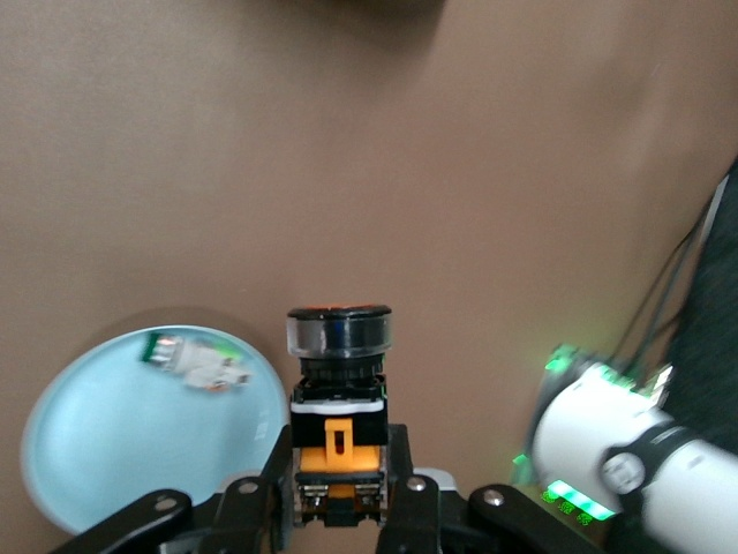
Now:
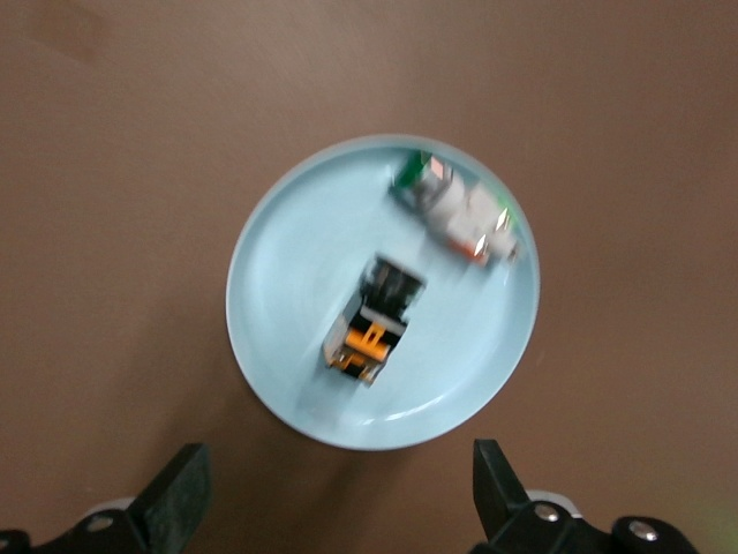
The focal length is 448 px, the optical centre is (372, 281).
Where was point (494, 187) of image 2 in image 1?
[216, 338]
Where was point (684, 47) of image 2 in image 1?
[336, 183]
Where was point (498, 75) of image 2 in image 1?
[201, 249]
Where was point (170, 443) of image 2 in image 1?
out of view
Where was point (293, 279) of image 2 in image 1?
[90, 442]
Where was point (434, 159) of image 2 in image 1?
[162, 336]
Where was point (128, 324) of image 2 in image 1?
out of view
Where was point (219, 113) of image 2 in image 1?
out of view
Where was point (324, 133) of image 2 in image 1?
[75, 336]
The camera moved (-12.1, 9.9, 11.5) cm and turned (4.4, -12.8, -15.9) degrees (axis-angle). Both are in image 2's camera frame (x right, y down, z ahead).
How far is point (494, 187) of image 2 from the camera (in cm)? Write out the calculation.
In image 1: (216, 338)
Lens distortion: small
Corrected for the turn = (216, 338) rotated by (-4.4, 12.8, 15.9) degrees = (306, 339)
Shift in x = 306 - 494 = -188 px
Pixels from centre = 306 - 372 = -66 px
Depth = (focal length × move right - pixels from centre × move ahead) / shift = (448 × (-12.1) - (-66) × 11.5) / (-188) = (-5420.8 - (-759)) / (-188) = -4661.8 / (-188) = 24.8 cm
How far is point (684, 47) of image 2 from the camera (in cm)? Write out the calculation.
In image 1: (336, 183)
Lens distortion: small
Corrected for the turn = (336, 183) rotated by (-4.4, 12.8, 15.9) degrees = (459, 225)
Shift in x = 459 - 684 = -225 px
Pixels from centre = 459 - 372 = 87 px
Depth = (focal length × move right - pixels from centre × move ahead) / shift = (448 × (-12.1) - 87 × 11.5) / (-225) = (-5420.8 - 1000.5) / (-225) = -6421.3 / (-225) = 28.5 cm
